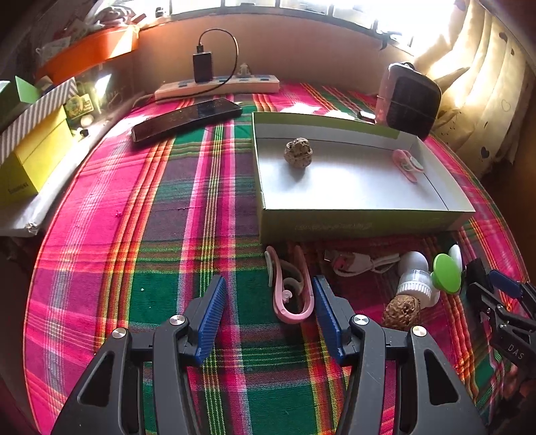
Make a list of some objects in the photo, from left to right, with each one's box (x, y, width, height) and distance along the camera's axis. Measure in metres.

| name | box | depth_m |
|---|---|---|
| black smartphone | [132, 98, 110, 47] | 0.224 |
| white power strip | [154, 75, 125, 28] | 0.331 |
| black power adapter | [193, 44, 20, 39] | 0.293 |
| green cardboard box lid | [252, 112, 223, 132] | 0.187 |
| pink plastic clip | [265, 245, 49, 79] | 0.123 |
| black speaker | [375, 63, 66, 77] | 0.227 |
| pink plastic clip | [392, 149, 32, 34] | 0.208 |

